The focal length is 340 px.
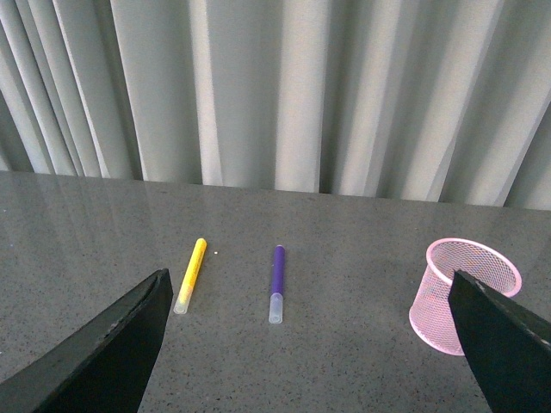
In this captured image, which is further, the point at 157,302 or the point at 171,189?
the point at 171,189

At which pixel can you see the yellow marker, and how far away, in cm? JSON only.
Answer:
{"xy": [190, 275], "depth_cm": 44.4}

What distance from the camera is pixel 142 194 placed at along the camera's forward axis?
64.7 cm

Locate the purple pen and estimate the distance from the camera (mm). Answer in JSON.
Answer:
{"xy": [275, 282], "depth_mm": 444}

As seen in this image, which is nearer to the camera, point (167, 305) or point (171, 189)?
point (167, 305)

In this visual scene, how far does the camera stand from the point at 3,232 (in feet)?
1.74

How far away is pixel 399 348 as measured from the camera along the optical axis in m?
0.38

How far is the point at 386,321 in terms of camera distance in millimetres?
407

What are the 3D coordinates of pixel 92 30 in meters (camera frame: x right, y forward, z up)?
(-0.297, 0.552, 0.294)

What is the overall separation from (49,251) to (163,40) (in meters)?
0.37

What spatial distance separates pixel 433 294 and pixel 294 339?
0.15 metres

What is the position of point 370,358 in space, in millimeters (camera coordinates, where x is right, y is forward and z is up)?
(101, 363, -156)

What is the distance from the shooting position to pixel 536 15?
51.1 centimetres

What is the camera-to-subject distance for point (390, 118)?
595 millimetres

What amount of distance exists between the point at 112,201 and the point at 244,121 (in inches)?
11.05

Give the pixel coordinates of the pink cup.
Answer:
(435,308)

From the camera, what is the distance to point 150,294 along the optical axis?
8.5cm

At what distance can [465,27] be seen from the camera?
0.50 m

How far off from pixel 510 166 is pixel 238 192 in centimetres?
50.5

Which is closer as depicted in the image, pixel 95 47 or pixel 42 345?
pixel 42 345
